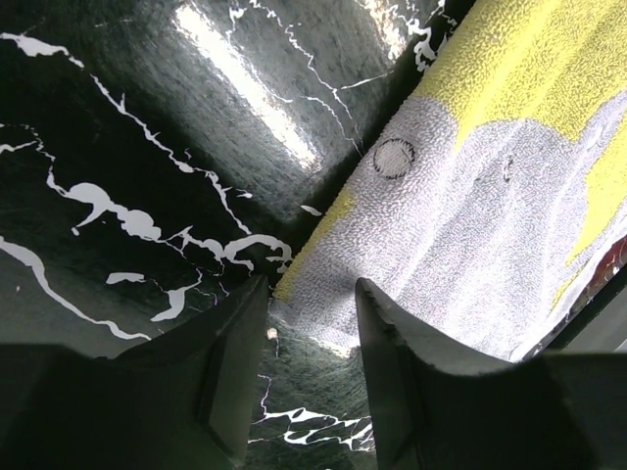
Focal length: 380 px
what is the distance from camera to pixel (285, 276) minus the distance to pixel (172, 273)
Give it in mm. Pixel (285, 276) is farther from the camera than pixel (172, 273) by 22 mm.
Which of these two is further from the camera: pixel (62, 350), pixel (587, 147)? Of pixel (62, 350) and pixel (587, 147), the more remote from the camera is pixel (587, 147).
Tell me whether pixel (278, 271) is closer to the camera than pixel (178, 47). no
